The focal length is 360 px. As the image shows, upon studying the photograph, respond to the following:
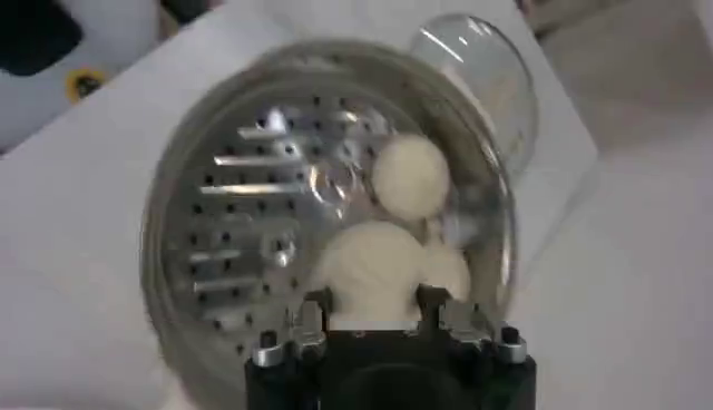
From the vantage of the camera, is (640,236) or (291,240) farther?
(640,236)

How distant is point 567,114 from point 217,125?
25.80 inches

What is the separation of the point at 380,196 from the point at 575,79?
3.351 ft

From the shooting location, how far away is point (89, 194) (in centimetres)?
37.4

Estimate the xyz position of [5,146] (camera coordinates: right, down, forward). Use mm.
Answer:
(-730, -131, 741)

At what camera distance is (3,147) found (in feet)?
2.427

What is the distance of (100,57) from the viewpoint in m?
0.800

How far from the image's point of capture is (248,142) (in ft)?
0.979

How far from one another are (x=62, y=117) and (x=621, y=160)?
86.9 cm

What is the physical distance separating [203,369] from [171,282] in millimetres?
67

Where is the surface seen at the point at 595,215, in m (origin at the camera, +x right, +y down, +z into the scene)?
(0.412, 0.009, 0.628)

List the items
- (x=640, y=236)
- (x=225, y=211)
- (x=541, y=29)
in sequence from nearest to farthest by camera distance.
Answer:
(x=225, y=211)
(x=640, y=236)
(x=541, y=29)

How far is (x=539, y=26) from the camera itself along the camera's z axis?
125.7 centimetres

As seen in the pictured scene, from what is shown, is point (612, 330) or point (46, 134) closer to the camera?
point (46, 134)

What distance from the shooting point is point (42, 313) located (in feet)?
1.163

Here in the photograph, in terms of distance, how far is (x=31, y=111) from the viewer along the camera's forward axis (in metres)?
0.753

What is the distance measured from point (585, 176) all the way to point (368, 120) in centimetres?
56.6

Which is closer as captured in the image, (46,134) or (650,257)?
(46,134)

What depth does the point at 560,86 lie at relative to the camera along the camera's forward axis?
67.7 cm

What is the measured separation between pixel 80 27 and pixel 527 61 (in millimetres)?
929

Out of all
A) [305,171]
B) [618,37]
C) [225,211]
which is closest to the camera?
[225,211]

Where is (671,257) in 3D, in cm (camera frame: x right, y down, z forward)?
(42.3, 6.4, 48.6)

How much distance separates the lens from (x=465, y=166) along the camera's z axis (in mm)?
339
